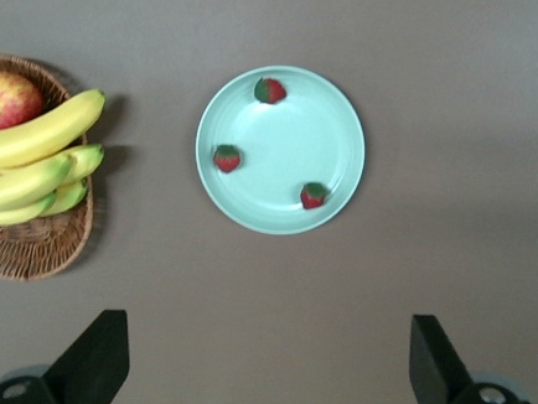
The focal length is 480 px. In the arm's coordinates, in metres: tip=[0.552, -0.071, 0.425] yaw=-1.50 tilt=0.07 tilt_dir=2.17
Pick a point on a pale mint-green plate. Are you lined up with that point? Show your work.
Pale mint-green plate: pixel (303, 139)
Spot straight below the gripper: (312, 168)
Gap right in the picture ≈ -0.010 m
Gap up in the picture ≈ 0.036 m
Picture right, in the arm's axes = (cos(yaw), sin(yaw)) = (cos(-1.50), sin(-1.50)) = (0.071, -0.997)
Picture up, in the arm's axes = (-sin(yaw), cos(yaw)) = (0.997, 0.071)
Move = gap right · picture right + gap up · picture up = -0.010 · (0.071, -0.997) + 0.036 · (0.997, 0.071) = (0.035, 0.013) m
New position = tip + move = (0.552, -0.071) + (0.035, 0.013) = (0.587, -0.058) m
Length of the move = √(0.035² + 0.013²) = 0.037 m
Lined up (within 0.02 m)? 0.037 ≥ 0.02, so no
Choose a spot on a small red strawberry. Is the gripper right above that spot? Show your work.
Small red strawberry: pixel (314, 192)
Spot straight below the gripper: (312, 168)
Gap right in the picture ≈ 0.002 m
Gap up in the picture ≈ -0.026 m
Picture right, in the arm's axes = (cos(yaw), sin(yaw)) = (cos(-1.50), sin(-1.50)) = (0.071, -0.997)
Picture up, in the arm's axes = (-sin(yaw), cos(yaw)) = (0.997, 0.071)
Move = gap right · picture right + gap up · picture up = 0.002 · (0.071, -0.997) + (-0.026) · (0.997, 0.071) = (-0.026, -0.004) m
New position = tip + move = (0.552, -0.071) + (-0.026, -0.004) = (0.526, -0.075) m
Length of the move = √((-0.026)² + (-0.004)²) = 0.026 m
Lined up (within 0.02 m)? 0.026 ≥ 0.02, so no
